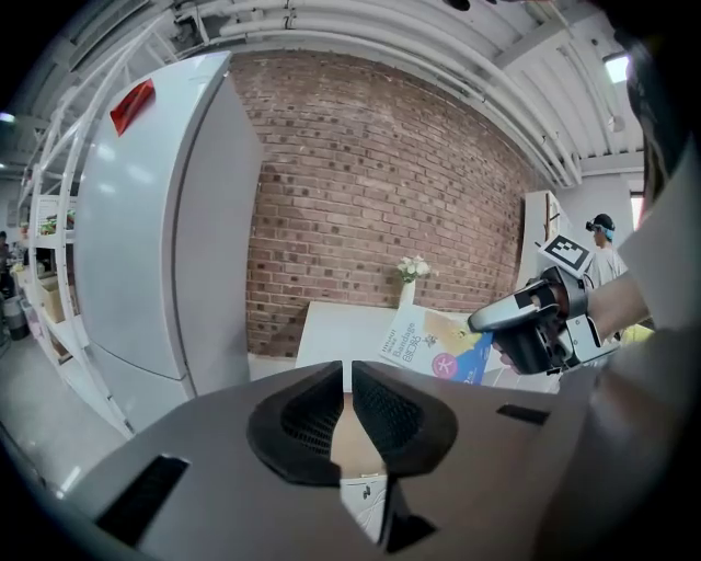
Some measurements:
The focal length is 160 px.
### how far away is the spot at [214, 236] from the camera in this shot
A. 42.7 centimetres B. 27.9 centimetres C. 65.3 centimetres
A

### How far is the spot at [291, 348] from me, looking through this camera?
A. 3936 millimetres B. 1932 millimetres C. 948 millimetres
C

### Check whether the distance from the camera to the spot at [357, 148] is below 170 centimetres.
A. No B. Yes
B

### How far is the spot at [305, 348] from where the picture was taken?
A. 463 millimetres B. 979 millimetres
A

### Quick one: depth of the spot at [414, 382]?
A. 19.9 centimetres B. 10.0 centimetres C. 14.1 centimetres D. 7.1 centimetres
D

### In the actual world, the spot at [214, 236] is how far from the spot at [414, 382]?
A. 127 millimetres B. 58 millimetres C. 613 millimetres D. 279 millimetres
C

